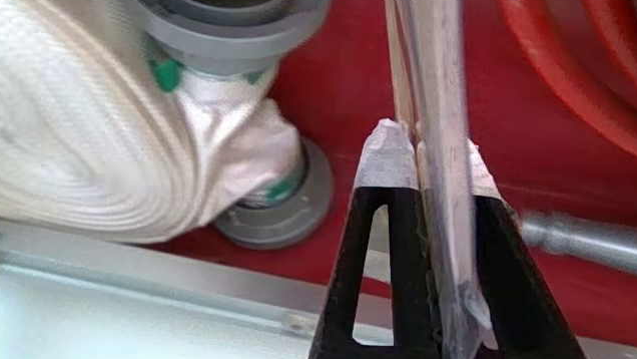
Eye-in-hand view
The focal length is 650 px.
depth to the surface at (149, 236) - 0.48 m
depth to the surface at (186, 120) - 0.38 m
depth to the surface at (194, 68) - 0.35 m
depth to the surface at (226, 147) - 0.41 m
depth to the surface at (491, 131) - 0.49 m
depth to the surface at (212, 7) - 0.31 m
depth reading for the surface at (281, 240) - 0.51 m
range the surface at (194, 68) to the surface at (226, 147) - 0.07 m
